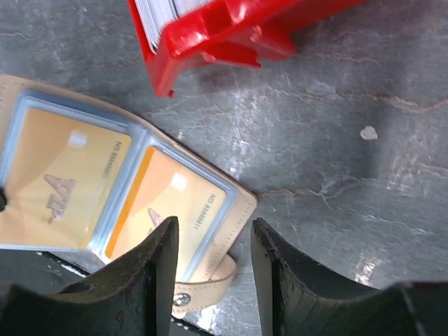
**To set a sponge in the same half of the image as the yellow card at <68, 159>, should the robot put it in the left or right half?**
Left

**As seen from the camera, a string stretched from the gripper to the yellow card at <68, 159> would run in which direction, left or right?**
Left

